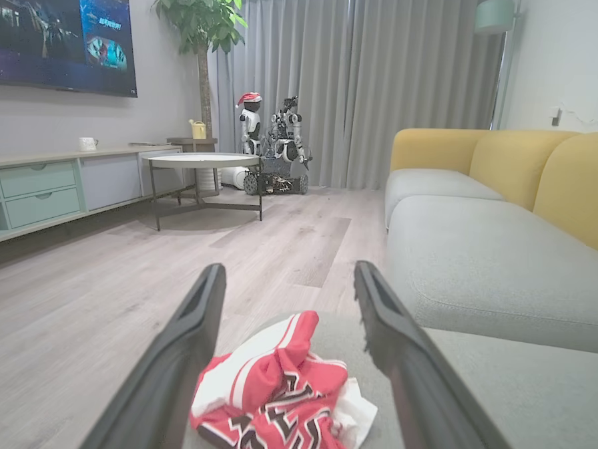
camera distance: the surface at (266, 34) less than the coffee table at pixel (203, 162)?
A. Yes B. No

B

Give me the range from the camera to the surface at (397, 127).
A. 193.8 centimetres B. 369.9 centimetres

B

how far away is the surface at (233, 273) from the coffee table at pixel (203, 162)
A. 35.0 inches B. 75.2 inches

A

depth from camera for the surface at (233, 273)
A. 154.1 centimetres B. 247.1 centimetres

A

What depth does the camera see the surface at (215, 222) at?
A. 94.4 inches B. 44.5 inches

A

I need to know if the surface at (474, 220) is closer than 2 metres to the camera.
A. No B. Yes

B

